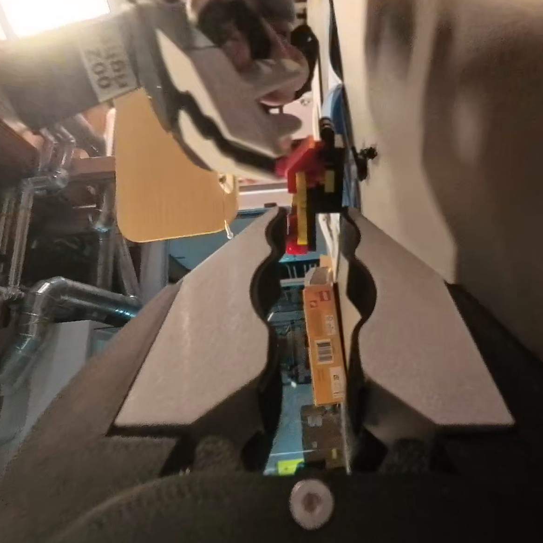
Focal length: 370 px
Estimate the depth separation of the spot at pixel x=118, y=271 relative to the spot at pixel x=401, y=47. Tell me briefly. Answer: Around 3.88m deeper.
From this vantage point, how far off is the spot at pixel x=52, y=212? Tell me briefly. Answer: Maybe 3.62m.
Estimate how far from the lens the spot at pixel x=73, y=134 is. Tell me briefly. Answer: 3.38m or so.
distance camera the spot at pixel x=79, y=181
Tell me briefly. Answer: Roughly 3.46m.
